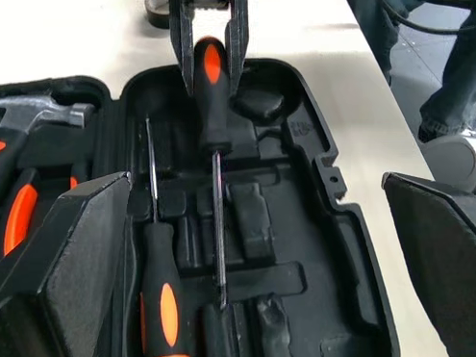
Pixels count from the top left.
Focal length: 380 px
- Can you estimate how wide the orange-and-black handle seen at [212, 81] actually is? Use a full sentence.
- The breadth of the orange-and-black handle seen at [212, 81] is about 2.3 centimeters.
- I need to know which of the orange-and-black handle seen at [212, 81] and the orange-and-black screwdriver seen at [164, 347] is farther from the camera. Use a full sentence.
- Of the orange-and-black handle seen at [212, 81] and the orange-and-black screwdriver seen at [164, 347], the one sitting further away is the orange-and-black handle.
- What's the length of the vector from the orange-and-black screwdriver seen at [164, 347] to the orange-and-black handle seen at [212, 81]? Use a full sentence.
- Between the orange-and-black screwdriver seen at [164, 347] and the orange-and-black handle seen at [212, 81], the distance is 16.0 centimeters.
